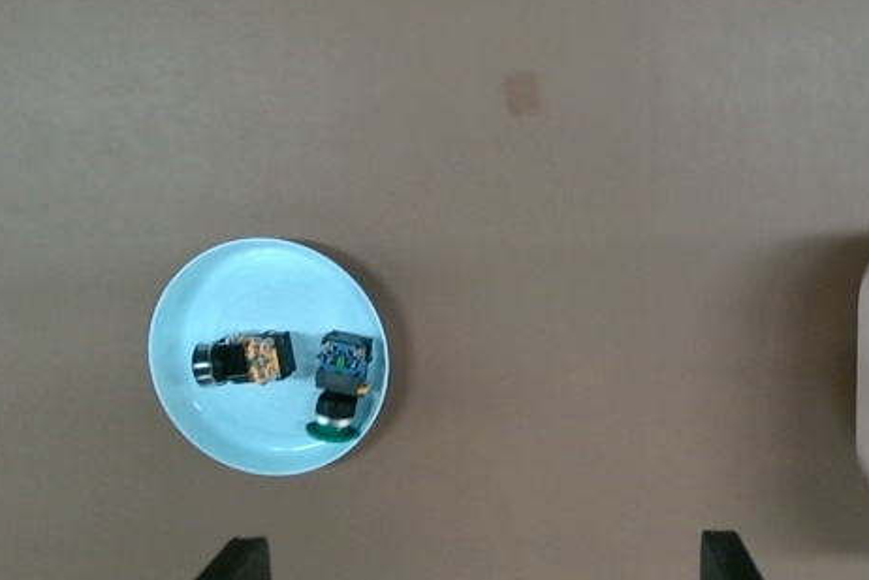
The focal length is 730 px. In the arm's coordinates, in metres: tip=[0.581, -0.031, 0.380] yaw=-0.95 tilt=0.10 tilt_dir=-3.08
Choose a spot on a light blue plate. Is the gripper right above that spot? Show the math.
Light blue plate: at (249, 283)
Going straight down, the gripper lands at: (550, 265)
Error right in the picture ≈ -0.231 m
Error up in the picture ≈ -0.010 m
Picture right, in the arm's axes = (cos(yaw), sin(yaw)) = (cos(-0.95), sin(-0.95)) = (0.582, -0.813)
Picture up, in the arm's axes = (-sin(yaw), cos(yaw)) = (0.813, 0.582)
Move = error right · picture right + error up · picture up = -0.231 · (0.582, -0.813) + (-0.010) · (0.813, 0.582) = (-0.143, 0.182) m
New position = tip + move = (0.581, -0.031) + (-0.143, 0.182) = (0.438, 0.151) m
Distance to move = √((-0.143)² + 0.182²) = 0.231 m
Lined up (within 0.02 m)? 0.231 ≥ 0.02, so no
